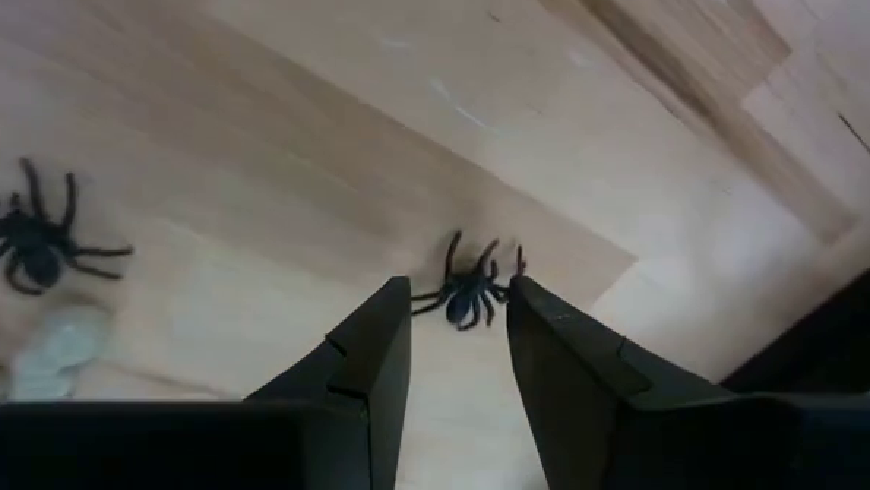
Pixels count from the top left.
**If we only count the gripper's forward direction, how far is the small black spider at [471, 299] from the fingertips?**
Close to 0.6 inches.

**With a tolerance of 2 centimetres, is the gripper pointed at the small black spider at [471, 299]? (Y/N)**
Y

